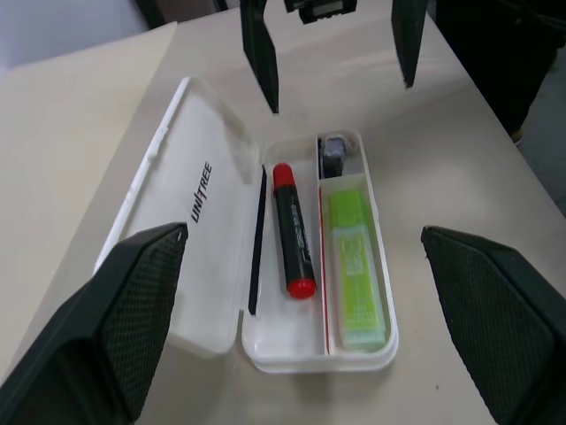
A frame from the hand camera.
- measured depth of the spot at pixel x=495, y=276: 69 mm
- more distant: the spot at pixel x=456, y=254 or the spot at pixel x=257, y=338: the spot at pixel x=257, y=338
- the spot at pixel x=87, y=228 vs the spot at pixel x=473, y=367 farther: the spot at pixel x=87, y=228
